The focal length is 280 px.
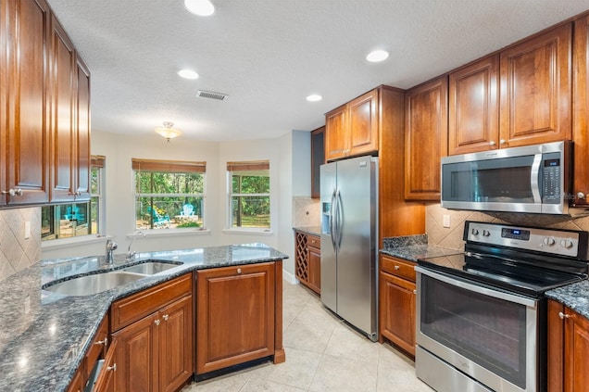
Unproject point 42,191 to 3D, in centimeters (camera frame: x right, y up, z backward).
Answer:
(-117, 2, -132)

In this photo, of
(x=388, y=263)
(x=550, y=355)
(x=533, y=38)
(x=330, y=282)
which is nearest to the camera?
(x=550, y=355)

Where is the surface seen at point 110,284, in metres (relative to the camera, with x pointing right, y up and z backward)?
(-1.31, -0.63, -2.02)

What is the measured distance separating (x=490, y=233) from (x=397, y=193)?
802 millimetres

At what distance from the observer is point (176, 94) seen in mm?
2787

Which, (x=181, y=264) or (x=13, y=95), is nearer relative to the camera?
(x=13, y=95)

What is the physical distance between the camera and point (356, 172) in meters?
2.76

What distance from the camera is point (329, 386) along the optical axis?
2.09m

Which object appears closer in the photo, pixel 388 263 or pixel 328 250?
pixel 388 263

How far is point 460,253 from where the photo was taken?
2.39m

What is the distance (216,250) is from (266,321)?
748 millimetres

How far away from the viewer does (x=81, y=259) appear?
2.25m

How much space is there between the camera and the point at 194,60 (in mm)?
2070

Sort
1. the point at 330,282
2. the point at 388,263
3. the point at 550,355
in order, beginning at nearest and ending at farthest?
the point at 550,355 < the point at 388,263 < the point at 330,282

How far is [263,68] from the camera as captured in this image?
218 centimetres

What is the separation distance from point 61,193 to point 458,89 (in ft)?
9.13

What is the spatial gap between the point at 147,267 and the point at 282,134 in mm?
3076

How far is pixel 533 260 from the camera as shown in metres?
1.90

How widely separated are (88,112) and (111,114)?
1.56 metres

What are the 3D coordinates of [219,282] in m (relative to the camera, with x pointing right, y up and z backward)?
(-0.56, -0.64, -2.12)

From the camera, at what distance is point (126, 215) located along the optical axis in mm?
4676

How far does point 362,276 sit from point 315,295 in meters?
1.41

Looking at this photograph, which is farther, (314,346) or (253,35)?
(314,346)
